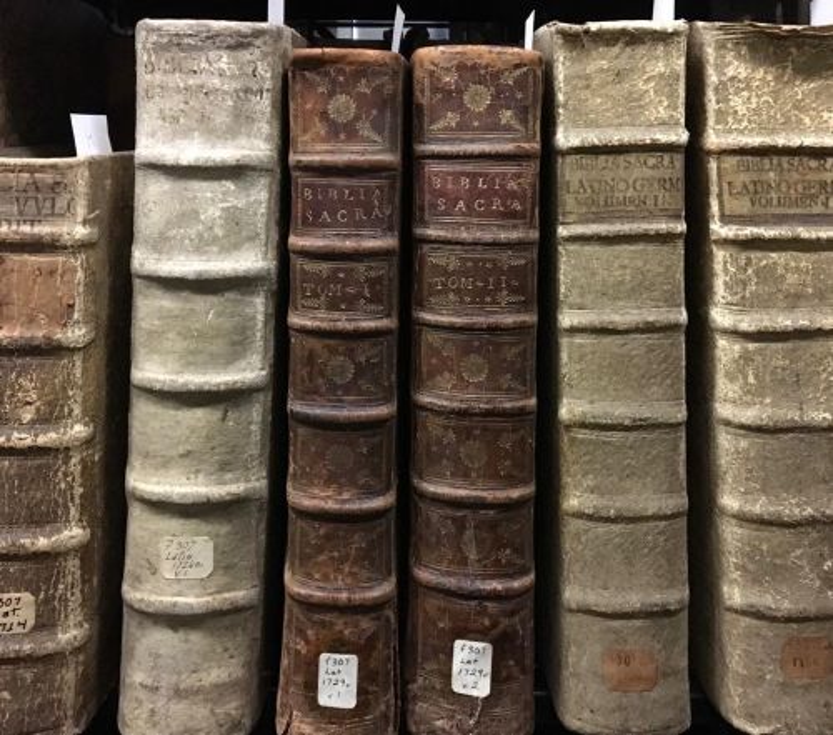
the brown leather book at (344, 394) depth (from camera) (cm)	77.5
which farther the surface at (545, 12) vs the surface at (27, 270)	surface at (545, 12)
distance the sticker on spine at (472, 669) to the brown leather book at (344, 394) (cm)	17.5
lens-to-surface at (638, 59) distance (cm)	77.1
camera range to the sticker on spine at (472, 669) (cm)	78.8
